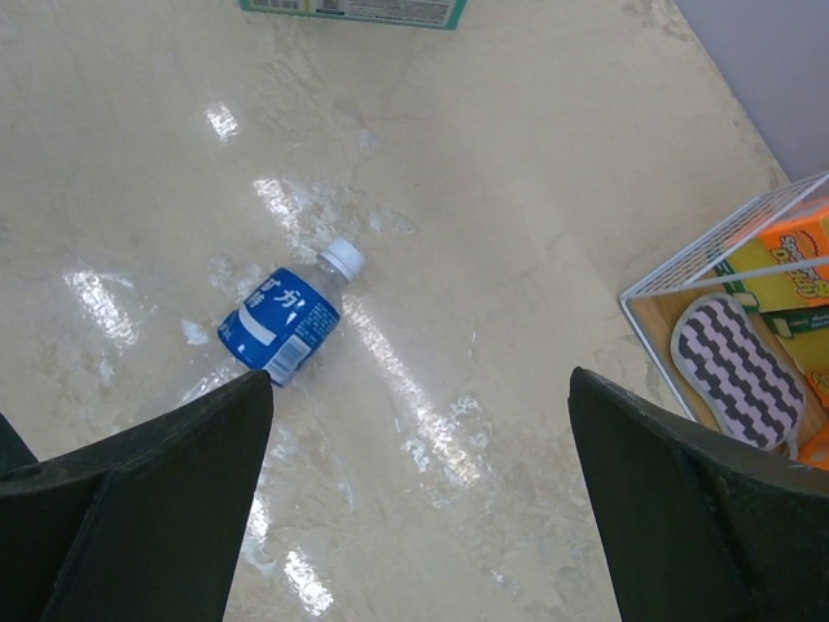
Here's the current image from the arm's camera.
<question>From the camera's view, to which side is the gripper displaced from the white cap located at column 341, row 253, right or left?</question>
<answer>right</answer>
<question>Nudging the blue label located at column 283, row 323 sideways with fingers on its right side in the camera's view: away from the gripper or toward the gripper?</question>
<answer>away from the gripper</answer>
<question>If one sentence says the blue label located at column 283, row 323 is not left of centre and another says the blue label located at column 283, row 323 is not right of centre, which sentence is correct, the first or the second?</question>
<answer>the second</answer>
